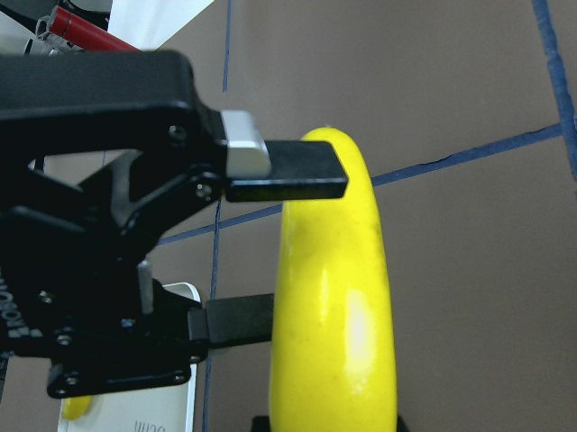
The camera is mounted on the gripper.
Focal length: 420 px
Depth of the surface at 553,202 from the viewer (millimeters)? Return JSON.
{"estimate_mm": 289}

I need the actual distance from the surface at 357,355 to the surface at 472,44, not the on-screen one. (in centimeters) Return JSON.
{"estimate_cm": 32.9}

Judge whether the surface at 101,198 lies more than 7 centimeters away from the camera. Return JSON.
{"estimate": true}

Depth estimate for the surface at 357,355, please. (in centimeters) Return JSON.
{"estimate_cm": 12.3}

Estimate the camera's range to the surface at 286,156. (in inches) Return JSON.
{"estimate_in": 4.9}

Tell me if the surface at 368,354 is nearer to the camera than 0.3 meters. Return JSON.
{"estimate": true}

